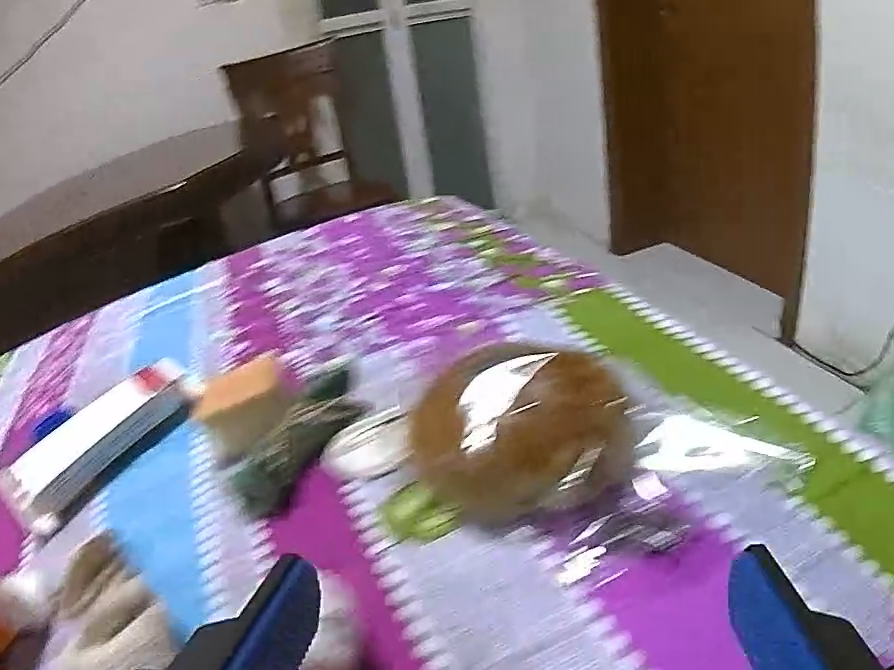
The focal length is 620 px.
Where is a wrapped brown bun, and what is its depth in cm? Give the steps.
Position in the image: (521, 435)
Edge pixels: (408, 450), (631, 419)
Span in pixels = √((631 − 408)² + (450 − 419)²) = 225 px
Actual span ≈ 9.2 cm
Depth = focal length × actual span / span in pixels = 620 × 9.2 / 225 = 25.4 cm
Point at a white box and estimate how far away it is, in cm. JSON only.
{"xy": [101, 445], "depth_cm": 29.1}
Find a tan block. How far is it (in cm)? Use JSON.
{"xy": [241, 385], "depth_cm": 29.6}
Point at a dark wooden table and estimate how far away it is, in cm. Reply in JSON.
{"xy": [91, 225], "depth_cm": 91.3}
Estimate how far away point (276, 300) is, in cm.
46.5
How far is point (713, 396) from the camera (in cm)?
29.9
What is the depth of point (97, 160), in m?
1.668
